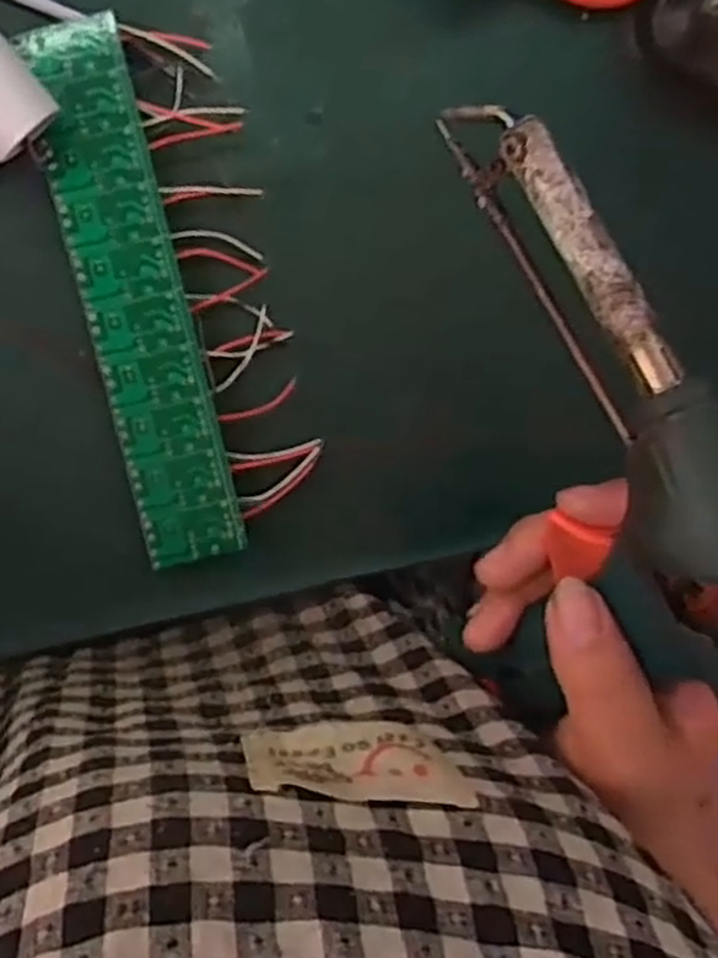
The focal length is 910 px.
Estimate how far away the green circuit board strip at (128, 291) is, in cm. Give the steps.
Edge pixels: (59, 24), (201, 558)
True span ≈ 20.9 cm
Span in the image = √((201 - 59)² + (558 - 24)²) = 553 px
Depth = focal length × true span / span in the image = 910 × 20.9 / 553 = 34.4 cm
